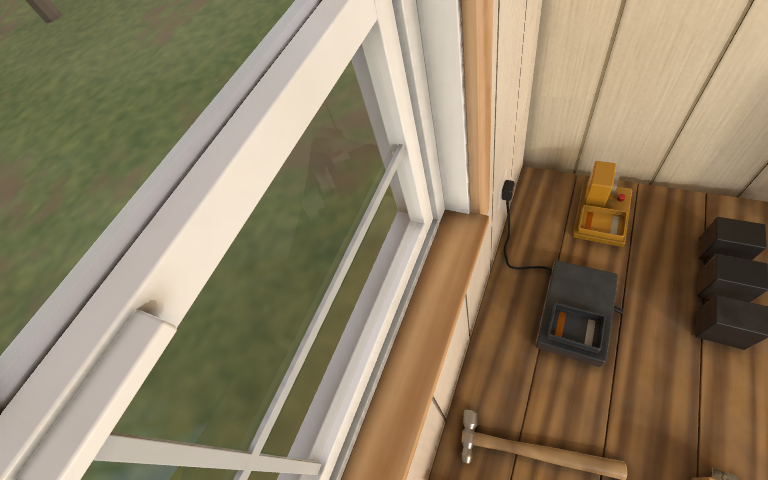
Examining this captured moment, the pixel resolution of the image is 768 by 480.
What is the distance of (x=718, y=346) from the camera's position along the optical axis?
2.728 ft

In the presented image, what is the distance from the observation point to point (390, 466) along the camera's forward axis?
0.45 m

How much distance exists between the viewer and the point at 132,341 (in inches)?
6.66

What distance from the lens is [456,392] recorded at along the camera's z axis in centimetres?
89.4

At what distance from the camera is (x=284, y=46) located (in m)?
0.28

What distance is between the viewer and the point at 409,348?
521 millimetres

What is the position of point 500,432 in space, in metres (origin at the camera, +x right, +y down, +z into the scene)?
(0.248, 0.410, 0.834)

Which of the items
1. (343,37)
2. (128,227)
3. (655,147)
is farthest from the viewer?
(655,147)

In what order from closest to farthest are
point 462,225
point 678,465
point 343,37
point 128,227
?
point 128,227 → point 343,37 → point 462,225 → point 678,465

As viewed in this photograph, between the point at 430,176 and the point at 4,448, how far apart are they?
18.07 inches

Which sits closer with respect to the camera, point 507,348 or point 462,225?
point 462,225

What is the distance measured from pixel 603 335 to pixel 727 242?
33.9 cm

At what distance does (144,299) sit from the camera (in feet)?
0.60

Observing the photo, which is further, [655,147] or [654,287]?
[655,147]

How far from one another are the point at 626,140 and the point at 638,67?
21.9cm

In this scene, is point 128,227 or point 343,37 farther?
point 343,37

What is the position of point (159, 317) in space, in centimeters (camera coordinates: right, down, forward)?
(-11.0, 3.8, 19.1)

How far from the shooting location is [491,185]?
2.478 feet

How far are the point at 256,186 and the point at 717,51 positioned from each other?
994 millimetres

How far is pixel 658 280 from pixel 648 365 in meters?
0.21

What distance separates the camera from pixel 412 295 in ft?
1.84

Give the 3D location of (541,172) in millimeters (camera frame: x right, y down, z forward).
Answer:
(468, -201, 1162)

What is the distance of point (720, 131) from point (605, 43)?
1.183 ft
